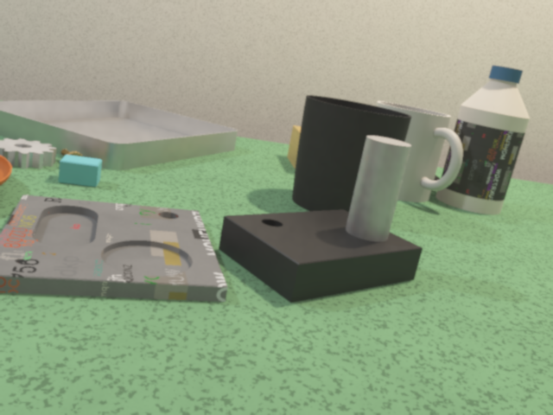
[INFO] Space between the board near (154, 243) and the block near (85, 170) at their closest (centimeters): 5.7 cm
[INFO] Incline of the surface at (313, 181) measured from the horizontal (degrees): 86 deg
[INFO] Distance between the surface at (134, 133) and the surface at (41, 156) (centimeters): 20.1 cm
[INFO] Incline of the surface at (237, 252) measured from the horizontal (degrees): 90 deg
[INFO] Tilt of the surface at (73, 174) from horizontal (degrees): 90 deg
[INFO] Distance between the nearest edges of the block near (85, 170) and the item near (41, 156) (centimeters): 2.3 cm
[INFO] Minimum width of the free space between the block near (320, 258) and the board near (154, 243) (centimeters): 0.7 cm
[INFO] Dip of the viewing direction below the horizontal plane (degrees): 16 deg
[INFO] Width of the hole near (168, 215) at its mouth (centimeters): 1.3 cm
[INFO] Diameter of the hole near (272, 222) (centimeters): 1.3 cm
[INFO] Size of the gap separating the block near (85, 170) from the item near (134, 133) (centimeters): 3.7 cm
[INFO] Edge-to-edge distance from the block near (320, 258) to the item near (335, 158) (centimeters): 4.6 cm
